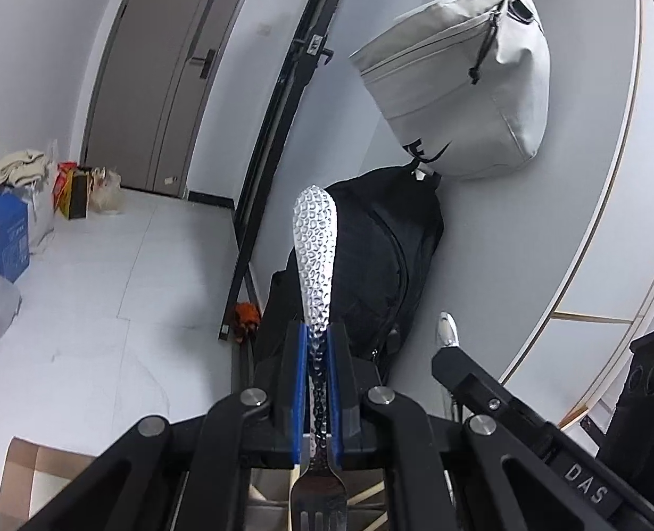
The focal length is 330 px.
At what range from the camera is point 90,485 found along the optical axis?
0.04 meters

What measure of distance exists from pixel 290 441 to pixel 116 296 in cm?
125.8

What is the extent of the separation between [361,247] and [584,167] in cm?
29.5

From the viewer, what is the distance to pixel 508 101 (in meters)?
0.28

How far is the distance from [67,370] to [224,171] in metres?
1.83

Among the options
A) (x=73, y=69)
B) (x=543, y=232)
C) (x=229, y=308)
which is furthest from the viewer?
(x=73, y=69)

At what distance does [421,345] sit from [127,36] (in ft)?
8.03

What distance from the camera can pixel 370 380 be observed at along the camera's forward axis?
0.09 metres

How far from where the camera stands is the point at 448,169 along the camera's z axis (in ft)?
1.28

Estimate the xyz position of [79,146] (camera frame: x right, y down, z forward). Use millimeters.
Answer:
(-1733, -819, 1695)

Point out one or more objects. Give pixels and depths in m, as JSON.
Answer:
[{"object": "dark door", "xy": [171, 66], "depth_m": 1.728}, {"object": "fork", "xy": [315, 252], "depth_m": 0.137}, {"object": "grey bag", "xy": [463, 87], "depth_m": 0.282}, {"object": "black backpack", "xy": [383, 263], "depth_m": 0.393}]

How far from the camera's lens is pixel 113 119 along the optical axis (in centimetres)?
175.7

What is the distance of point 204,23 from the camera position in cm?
164.5

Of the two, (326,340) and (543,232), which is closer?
(326,340)

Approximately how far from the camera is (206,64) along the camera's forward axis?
1804 mm

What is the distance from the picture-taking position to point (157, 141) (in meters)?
1.96

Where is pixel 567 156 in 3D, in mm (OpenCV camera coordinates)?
(278, -121, 286)

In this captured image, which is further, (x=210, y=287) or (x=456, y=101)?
(x=210, y=287)
